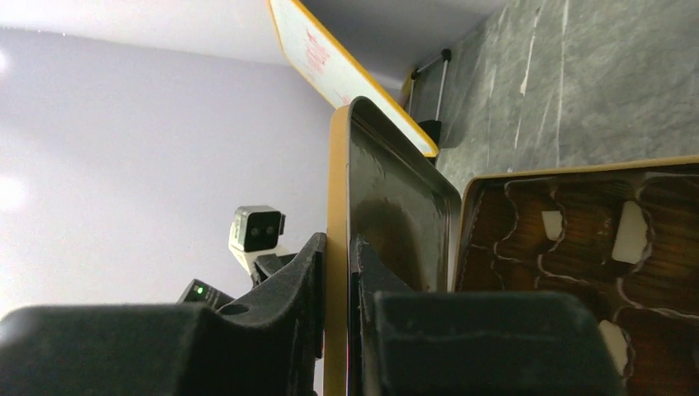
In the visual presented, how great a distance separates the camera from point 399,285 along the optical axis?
0.091 meters

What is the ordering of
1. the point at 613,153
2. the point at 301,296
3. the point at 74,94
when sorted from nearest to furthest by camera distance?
the point at 301,296, the point at 613,153, the point at 74,94

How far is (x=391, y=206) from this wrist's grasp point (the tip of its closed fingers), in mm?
53

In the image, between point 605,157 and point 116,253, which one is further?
point 116,253

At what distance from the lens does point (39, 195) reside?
0.743m

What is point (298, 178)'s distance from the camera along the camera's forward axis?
2.590 feet

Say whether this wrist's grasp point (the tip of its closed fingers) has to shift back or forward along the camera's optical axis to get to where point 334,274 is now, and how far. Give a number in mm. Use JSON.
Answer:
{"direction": "back", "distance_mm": 23}

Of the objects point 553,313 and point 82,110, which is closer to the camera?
point 553,313

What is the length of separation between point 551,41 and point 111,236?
856 millimetres

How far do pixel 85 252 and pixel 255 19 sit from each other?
61.1cm

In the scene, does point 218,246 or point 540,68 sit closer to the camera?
point 540,68

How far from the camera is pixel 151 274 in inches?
30.47

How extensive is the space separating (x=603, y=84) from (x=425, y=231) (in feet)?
0.453

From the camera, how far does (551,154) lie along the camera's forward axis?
0.253 metres

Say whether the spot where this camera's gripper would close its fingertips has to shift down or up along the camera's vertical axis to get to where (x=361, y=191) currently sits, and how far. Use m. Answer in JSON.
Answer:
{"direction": "up", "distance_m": 0.021}

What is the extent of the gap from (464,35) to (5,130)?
2.960 feet

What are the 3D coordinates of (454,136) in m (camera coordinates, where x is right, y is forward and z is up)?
(0.119, 0.433, 0.072)

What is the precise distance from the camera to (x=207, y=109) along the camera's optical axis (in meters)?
0.757

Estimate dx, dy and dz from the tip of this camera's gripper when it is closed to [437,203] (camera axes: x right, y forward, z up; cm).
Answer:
(6.5, 11.3, 1.4)

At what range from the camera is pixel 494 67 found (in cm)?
35.1

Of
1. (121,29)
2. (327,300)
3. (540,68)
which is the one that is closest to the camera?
(327,300)

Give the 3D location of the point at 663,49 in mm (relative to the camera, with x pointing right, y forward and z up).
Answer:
(154, 177, 73)

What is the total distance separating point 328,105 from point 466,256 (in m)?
0.603

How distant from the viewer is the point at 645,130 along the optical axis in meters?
0.182

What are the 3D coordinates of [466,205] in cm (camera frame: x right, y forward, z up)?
(7.5, 24.5, -0.6)

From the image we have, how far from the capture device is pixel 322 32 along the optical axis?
375 mm

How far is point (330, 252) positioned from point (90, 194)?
829 mm
